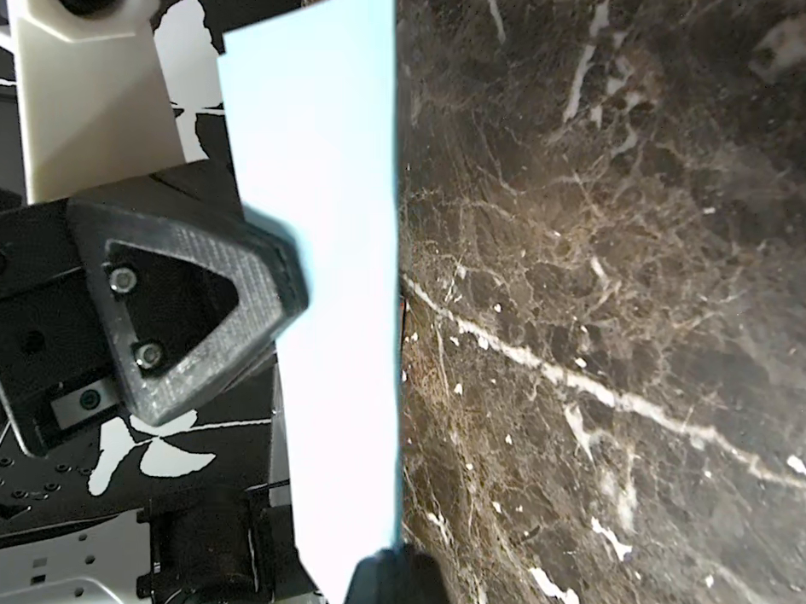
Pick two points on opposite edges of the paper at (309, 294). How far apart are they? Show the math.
Real size ≈ 12.7 cm
Edges: (306, 8), (312, 577)
Size in the image = √((312 - 306)² + (577 - 8)²) = 569 px
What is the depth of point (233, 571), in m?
0.41
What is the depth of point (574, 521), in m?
0.21
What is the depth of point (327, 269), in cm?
11.2
